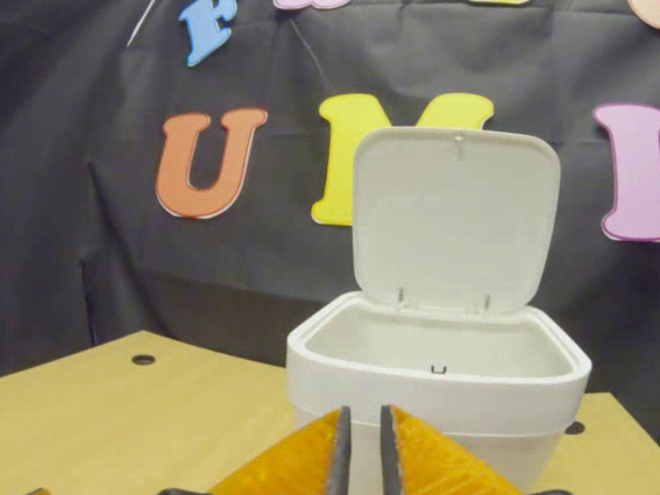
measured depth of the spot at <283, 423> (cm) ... 54.9
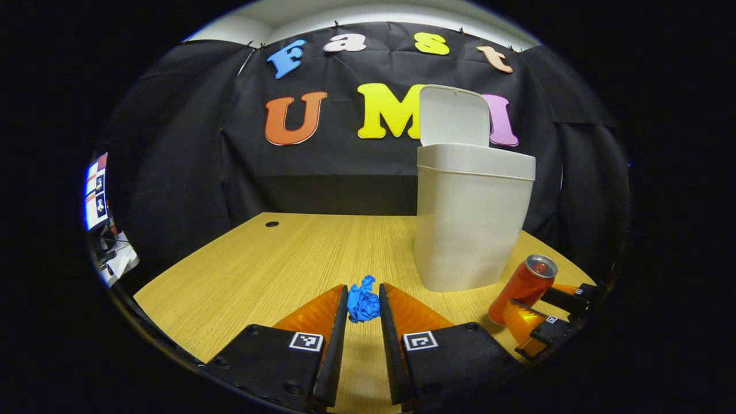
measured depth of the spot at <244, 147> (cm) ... 61.4
